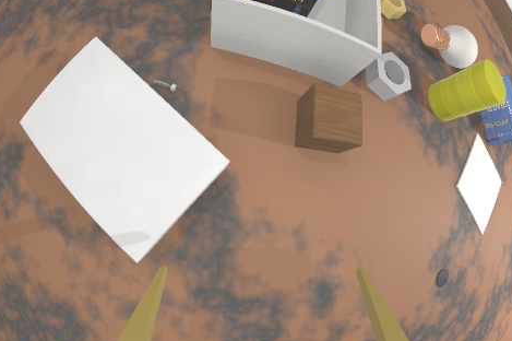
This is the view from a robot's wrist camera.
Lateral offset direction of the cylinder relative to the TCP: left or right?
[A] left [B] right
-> B
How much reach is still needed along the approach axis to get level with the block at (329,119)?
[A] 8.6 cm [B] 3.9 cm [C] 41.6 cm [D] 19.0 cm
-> A
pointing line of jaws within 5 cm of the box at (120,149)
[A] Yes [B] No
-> B
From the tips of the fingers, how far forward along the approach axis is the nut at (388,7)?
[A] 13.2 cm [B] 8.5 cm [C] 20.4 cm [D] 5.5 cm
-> C
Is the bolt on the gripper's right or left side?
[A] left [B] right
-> A
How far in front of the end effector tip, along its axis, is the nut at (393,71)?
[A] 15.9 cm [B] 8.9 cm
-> A
